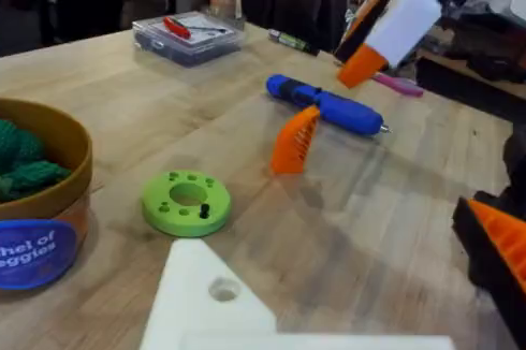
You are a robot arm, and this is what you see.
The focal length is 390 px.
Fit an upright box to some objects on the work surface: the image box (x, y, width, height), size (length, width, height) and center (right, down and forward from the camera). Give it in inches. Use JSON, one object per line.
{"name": "green round disc", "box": [142, 171, 89, 66], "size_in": [3.3, 3.2, 1.0], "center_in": [-3.1, 1.1, 15.7]}

